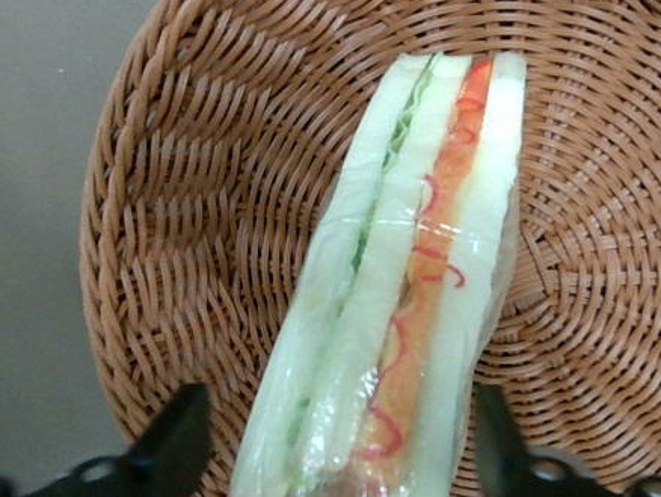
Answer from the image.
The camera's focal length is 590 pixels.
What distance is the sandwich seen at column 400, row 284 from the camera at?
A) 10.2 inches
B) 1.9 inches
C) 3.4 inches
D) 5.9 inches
D

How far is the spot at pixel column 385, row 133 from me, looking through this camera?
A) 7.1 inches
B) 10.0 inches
A

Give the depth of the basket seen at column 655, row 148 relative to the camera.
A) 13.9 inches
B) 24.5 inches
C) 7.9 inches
C

